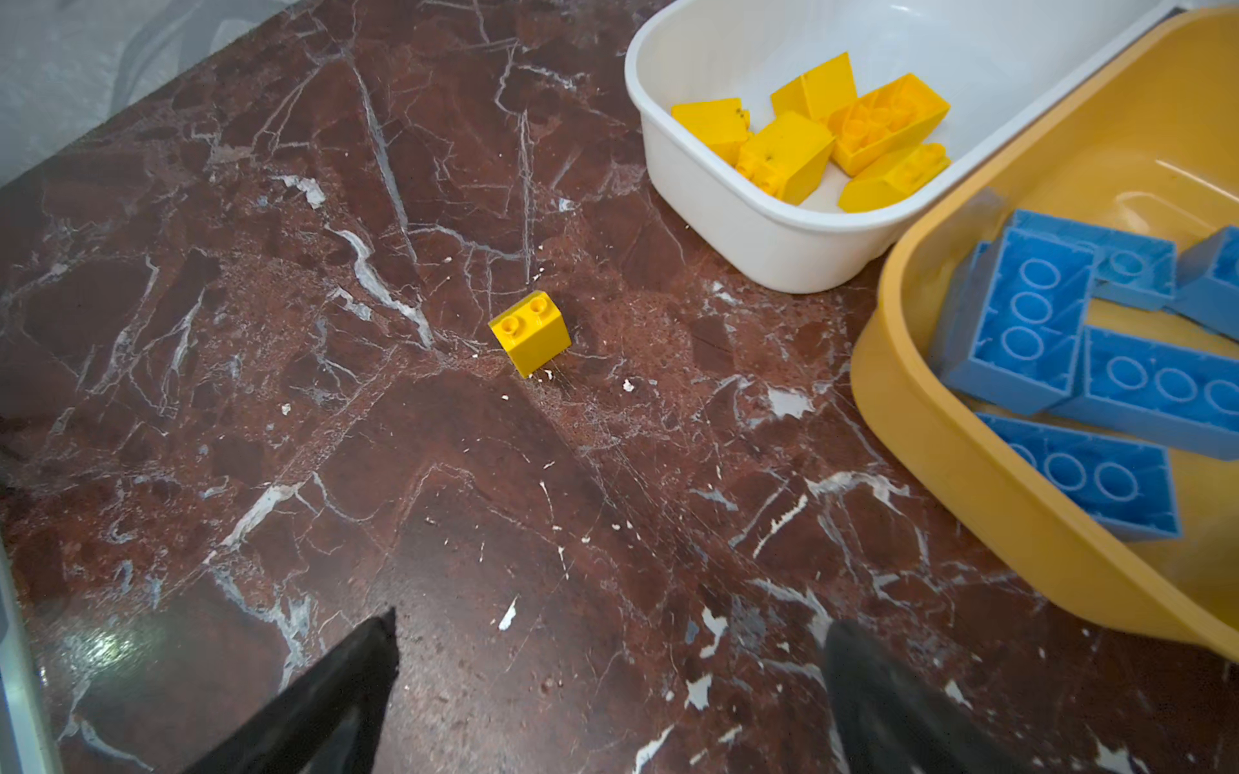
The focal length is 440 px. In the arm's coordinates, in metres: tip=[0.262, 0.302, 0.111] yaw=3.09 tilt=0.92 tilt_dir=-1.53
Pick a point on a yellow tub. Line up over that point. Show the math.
Yellow tub: pixel (1099, 173)
Going straight down, the gripper lands at: (628, 625)
Offset right in the picture ≈ 0.255 m
Offset up in the picture ≈ 0.197 m
Picture right, in the arm's axes = (cos(yaw), sin(yaw)) = (cos(3.09), sin(3.09)) = (-0.999, 0.052)
Picture up, in the arm's axes = (-sin(yaw), cos(yaw)) = (-0.052, -0.999)
Move = offset right · picture right + offset up · picture up = 0.255 · (-0.999, 0.052) + 0.197 · (-0.052, -0.999) = (-0.265, -0.184) m
Target = tip + move = (0.262, 0.302) + (-0.265, -0.184) = (-0.003, 0.118) m
Distance to move = √((-0.265)² + (-0.184)²) = 0.323 m
Already lined up (within 0.02 m)? 0.323 ≥ 0.02, so no
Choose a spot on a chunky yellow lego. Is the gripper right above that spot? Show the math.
Chunky yellow lego: pixel (531, 331)
Going straight down, the gripper lands at: (628, 625)
Offset right in the picture ≈ -0.040 m
Offset up in the picture ≈ 0.118 m
Picture right, in the arm's axes = (cos(yaw), sin(yaw)) = (cos(3.09), sin(3.09)) = (-0.999, 0.052)
Picture up, in the arm's axes = (-sin(yaw), cos(yaw)) = (-0.052, -0.999)
Move = offset right · picture right + offset up · picture up = -0.040 · (-0.999, 0.052) + 0.118 · (-0.052, -0.999) = (0.034, -0.120) m
Target = tip + move = (0.262, 0.302) + (0.034, -0.120) = (0.296, 0.182) m
Distance to move = √(0.034² + (-0.120)²) = 0.125 m
Lined up (within 0.02 m)? 0.125 ≥ 0.02, so no
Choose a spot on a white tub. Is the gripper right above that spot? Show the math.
White tub: pixel (1000, 55)
Going straight down, the gripper lands at: (628, 625)
Offset right in the picture ≈ 0.238 m
Offset up in the picture ≈ 0.290 m
Picture right, in the arm's axes = (cos(yaw), sin(yaw)) = (cos(3.09), sin(3.09)) = (-0.999, 0.052)
Picture up, in the arm's axes = (-sin(yaw), cos(yaw)) = (-0.052, -0.999)
Move = offset right · picture right + offset up · picture up = 0.238 · (-0.999, 0.052) + 0.290 · (-0.052, -0.999) = (-0.253, -0.277) m
Target = tip + move = (0.262, 0.302) + (-0.253, -0.277) = (0.009, 0.025) m
Distance to move = √((-0.253)² + (-0.277)²) = 0.375 m
Lined up (within 0.02 m)? 0.375 ≥ 0.02, so no
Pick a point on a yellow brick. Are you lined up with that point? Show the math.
Yellow brick: pixel (819, 92)
Going straight down, the gripper lands at: (628, 625)
Offset right in the picture ≈ 0.120 m
Offset up in the picture ≈ 0.253 m
Picture right, in the arm's axes = (cos(yaw), sin(yaw)) = (cos(3.09), sin(3.09)) = (-0.999, 0.052)
Picture up, in the arm's axes = (-sin(yaw), cos(yaw)) = (-0.052, -0.999)
Move = offset right · picture right + offset up · picture up = 0.120 · (-0.999, 0.052) + 0.253 · (-0.052, -0.999) = (-0.133, -0.247) m
Target = tip + move = (0.262, 0.302) + (-0.133, -0.247) = (0.129, 0.055) m
Distance to move = √((-0.133)² + (-0.247)²) = 0.281 m
Lined up (within 0.02 m)? 0.281 ≥ 0.02, so no
